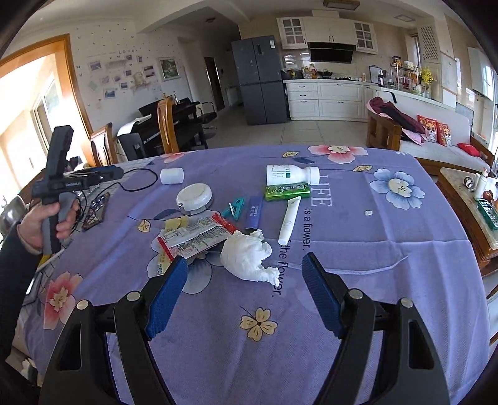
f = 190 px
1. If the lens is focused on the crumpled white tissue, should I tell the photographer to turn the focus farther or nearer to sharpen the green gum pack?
farther
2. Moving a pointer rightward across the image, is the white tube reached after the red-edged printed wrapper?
yes
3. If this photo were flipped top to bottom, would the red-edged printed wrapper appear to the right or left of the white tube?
left
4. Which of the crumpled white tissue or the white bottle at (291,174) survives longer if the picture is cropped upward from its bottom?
the white bottle
